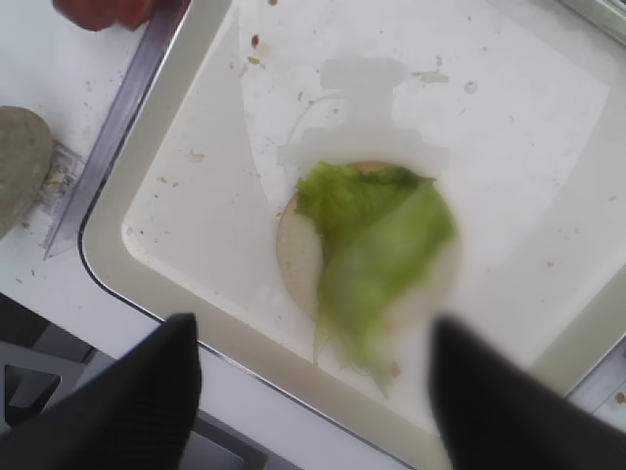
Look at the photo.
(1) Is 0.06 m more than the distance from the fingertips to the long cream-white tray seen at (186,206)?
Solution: Nope
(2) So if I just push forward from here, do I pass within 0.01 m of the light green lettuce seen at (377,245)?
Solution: Nope
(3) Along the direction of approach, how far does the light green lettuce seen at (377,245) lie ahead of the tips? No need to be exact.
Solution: Around 0.10 m to go.
